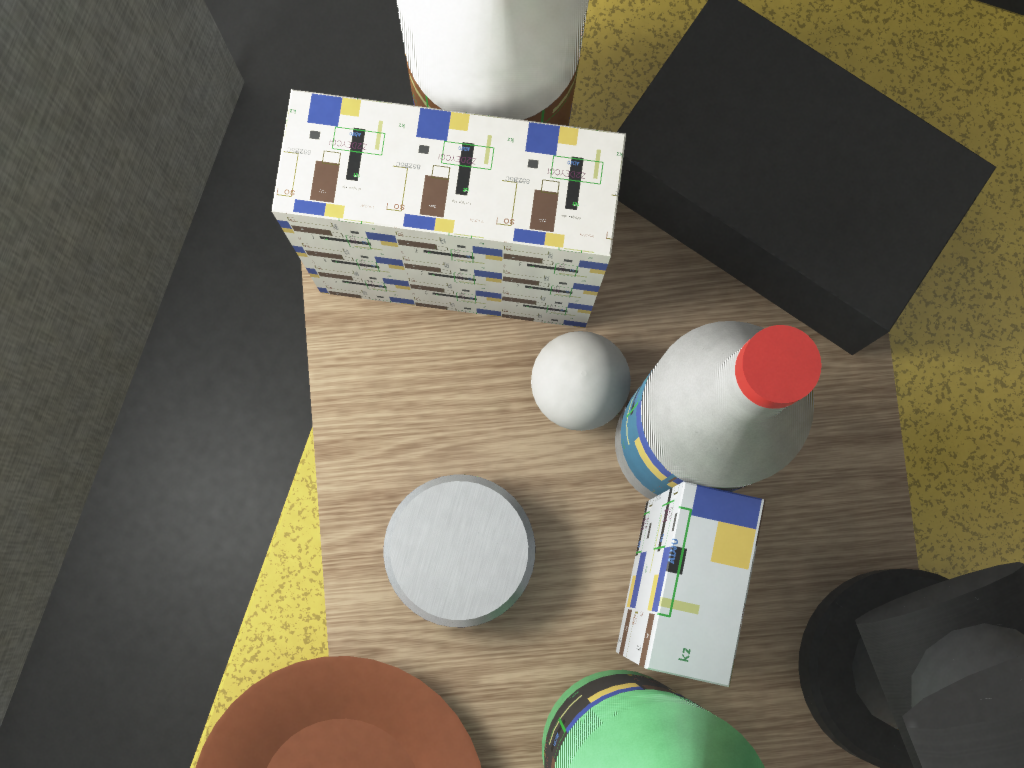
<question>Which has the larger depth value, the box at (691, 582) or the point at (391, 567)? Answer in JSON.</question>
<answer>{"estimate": "point at (391, 567)"}</answer>
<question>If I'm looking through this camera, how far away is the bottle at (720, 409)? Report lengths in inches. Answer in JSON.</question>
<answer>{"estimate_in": 23.6}</answer>
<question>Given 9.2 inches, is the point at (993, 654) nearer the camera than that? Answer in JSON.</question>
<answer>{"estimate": false}</answer>
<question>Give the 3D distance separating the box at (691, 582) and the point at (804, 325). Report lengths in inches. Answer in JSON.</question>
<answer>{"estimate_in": 9.6}</answer>
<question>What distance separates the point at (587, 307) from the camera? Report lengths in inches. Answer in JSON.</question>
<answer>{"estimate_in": 30.8}</answer>
